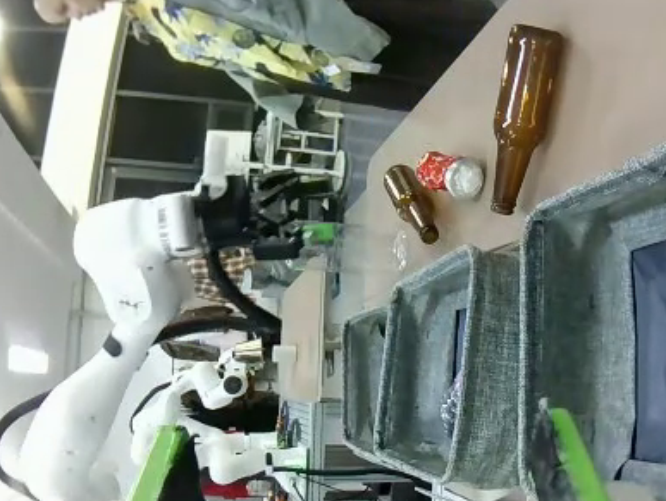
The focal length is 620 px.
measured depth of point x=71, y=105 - 5.10 m
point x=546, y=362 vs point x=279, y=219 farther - point x=279, y=219
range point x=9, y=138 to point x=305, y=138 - 2.32 m
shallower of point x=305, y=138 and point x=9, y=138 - point x=9, y=138
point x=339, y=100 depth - 1.56 m
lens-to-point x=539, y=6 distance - 0.63 m
